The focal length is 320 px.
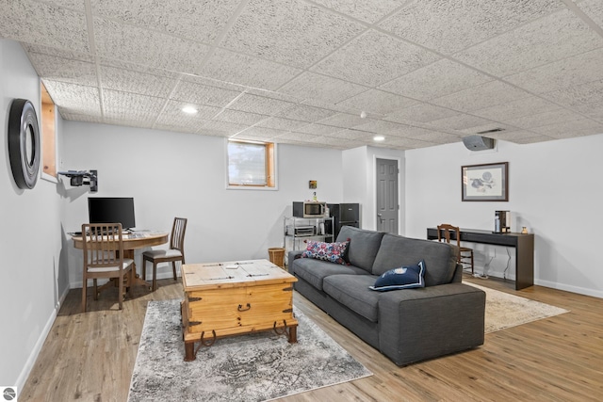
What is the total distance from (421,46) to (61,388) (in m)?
3.31

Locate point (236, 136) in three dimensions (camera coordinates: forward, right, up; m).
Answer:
(5.56, -1.12, 1.10)

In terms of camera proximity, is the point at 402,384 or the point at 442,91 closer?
the point at 402,384

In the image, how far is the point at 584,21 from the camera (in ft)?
5.94

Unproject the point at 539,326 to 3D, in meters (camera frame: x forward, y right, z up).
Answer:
(3.30, 2.41, -1.27)

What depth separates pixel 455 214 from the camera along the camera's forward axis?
6004 mm

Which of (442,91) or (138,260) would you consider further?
(138,260)

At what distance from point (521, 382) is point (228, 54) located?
311cm

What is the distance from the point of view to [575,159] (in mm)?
4570

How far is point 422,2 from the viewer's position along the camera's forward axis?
5.49ft

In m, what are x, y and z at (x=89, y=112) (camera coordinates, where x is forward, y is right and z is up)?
(4.07, -2.65, 1.11)

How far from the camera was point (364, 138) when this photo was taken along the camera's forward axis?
5570mm

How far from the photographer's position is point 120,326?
10.6ft

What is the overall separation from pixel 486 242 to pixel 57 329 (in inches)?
218

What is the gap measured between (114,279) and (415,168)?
5695 millimetres

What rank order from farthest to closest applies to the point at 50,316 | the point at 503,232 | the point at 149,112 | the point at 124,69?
the point at 503,232
the point at 149,112
the point at 50,316
the point at 124,69

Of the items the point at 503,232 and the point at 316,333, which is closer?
the point at 316,333

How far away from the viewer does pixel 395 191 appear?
6910 millimetres

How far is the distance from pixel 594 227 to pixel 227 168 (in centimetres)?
549

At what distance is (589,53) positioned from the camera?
86.4 inches

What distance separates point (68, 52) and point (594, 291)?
644 centimetres

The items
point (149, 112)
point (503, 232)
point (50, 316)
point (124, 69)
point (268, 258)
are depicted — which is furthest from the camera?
point (268, 258)

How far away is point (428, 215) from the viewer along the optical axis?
6.49 m
